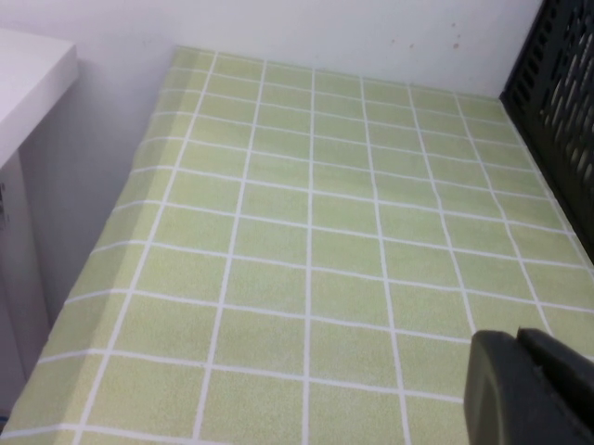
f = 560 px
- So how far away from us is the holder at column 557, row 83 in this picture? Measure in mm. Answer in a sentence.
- Measured from the camera, the holder at column 557, row 83 is 431 mm away.
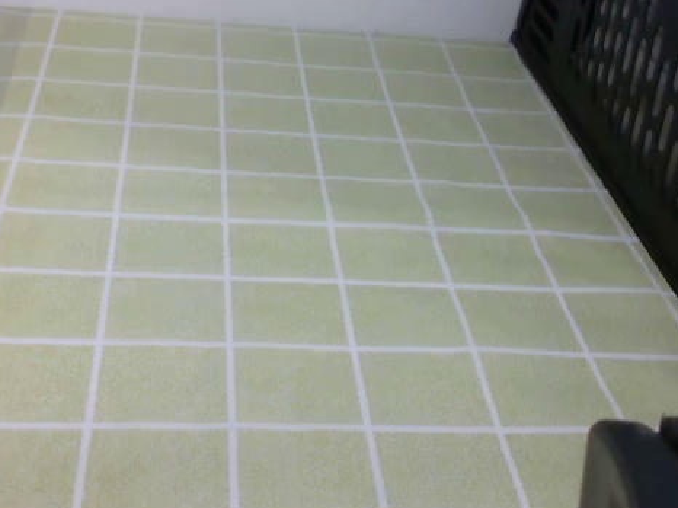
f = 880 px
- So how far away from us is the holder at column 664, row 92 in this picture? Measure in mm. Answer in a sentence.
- Measured from the camera, the holder at column 664, row 92 is 387 mm away.
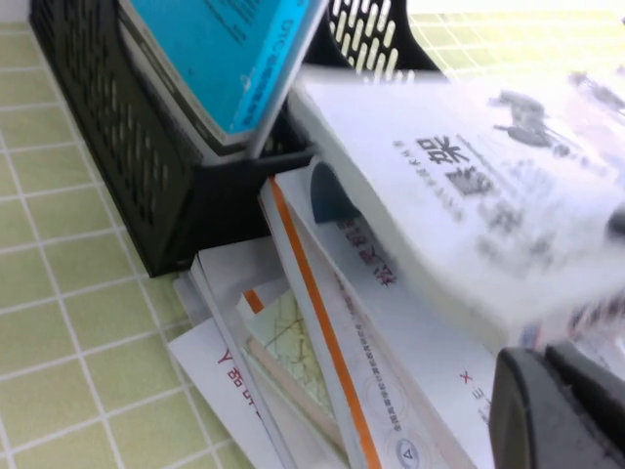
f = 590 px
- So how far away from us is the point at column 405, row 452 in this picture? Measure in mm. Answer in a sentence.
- Measured from the camera, the point at column 405, row 452 is 261 mm away.
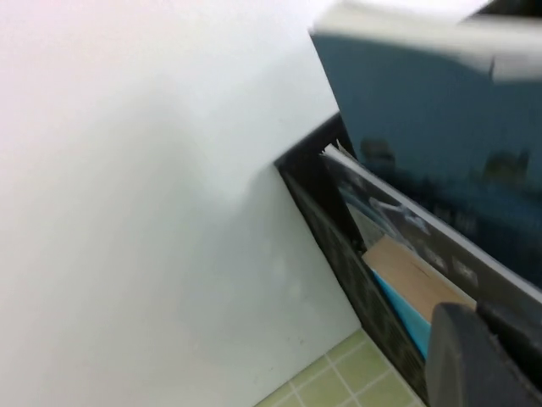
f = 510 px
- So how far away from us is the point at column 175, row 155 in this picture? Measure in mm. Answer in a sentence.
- Measured from the camera, the point at column 175, row 155 is 448 mm away.
